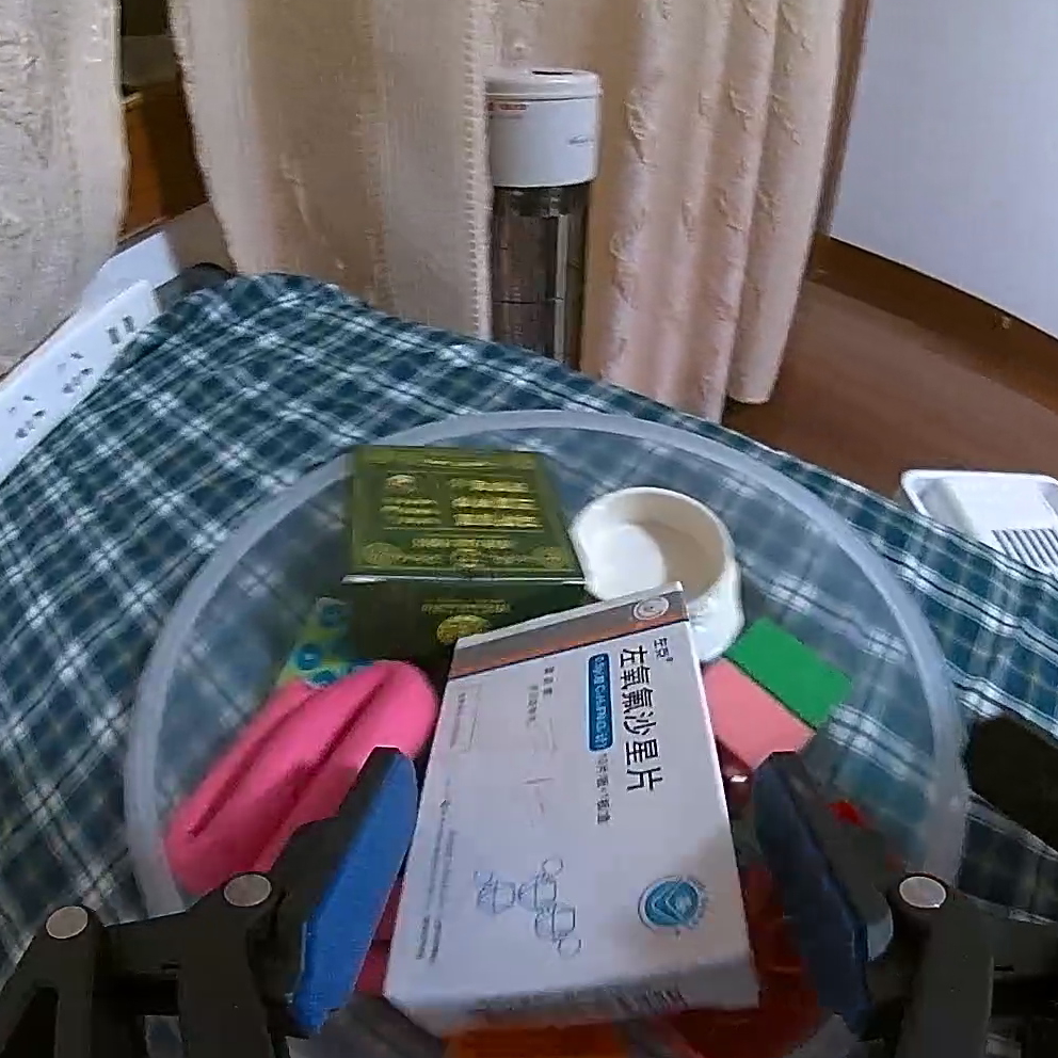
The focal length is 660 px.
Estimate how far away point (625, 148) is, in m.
0.64
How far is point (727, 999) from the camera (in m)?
0.09
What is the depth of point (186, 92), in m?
0.28
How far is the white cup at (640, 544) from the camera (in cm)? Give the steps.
True size ~ 5.9 cm
Opposite edges: (582, 508), (741, 607)
Size in pixels = sqrt((741 - 582)**2 + (607 - 508)**2) = 187 px
Depth = focal length * true size / size in pixels = 660 * 5.9 / 187 = 20.8 cm
